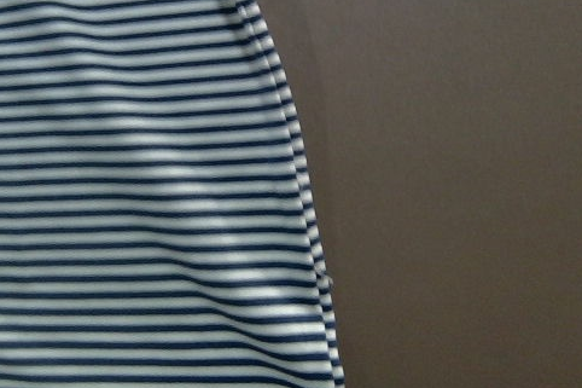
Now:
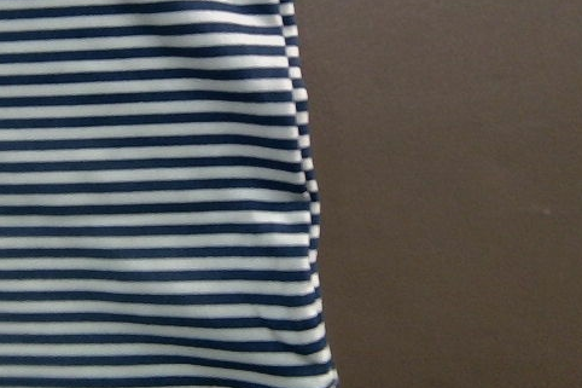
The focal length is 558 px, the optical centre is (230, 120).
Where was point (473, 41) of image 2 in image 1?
[475, 323]
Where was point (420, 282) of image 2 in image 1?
out of view
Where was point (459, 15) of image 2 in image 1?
[462, 302]
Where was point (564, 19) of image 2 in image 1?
[547, 307]
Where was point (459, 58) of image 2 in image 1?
[464, 337]
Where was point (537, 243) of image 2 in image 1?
out of view
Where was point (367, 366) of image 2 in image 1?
out of view
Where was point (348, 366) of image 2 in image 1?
out of view
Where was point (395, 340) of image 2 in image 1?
out of view
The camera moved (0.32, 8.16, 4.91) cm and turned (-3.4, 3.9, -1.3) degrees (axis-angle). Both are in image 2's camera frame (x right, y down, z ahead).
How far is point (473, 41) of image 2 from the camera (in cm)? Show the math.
In image 1: (475, 323)
Lens distortion: small
Without the rotation = (475, 323) rotated by (3.4, -3.9, 1.3) degrees = (423, 286)
Parallax in y = 286 − 41 = 245 px
Pixels from centre = 286 − 120 = 166 px
Depth = (focal length × move down − pixels from centre × move ahead) / parallax = (558 × 8.16 − 166 × 4.91) / 245 = (4553.28 − 815.06) / 245 = 3738.22 / 245 = 15.3 cm
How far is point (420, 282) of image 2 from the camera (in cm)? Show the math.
In image 1: out of view, so can't triangulate
Depth by eye ≈ 15.4 cm
